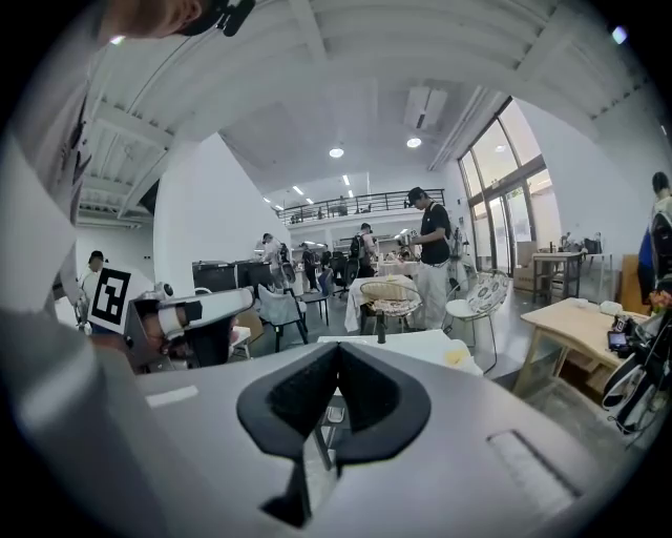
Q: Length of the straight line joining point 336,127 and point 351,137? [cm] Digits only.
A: 69
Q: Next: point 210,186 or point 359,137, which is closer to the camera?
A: point 210,186
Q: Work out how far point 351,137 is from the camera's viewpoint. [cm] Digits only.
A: 497
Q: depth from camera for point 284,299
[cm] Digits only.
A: 149
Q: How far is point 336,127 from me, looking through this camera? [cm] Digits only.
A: 455
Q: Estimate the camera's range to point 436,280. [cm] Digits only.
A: 150
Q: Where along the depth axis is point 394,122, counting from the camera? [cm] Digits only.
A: 412
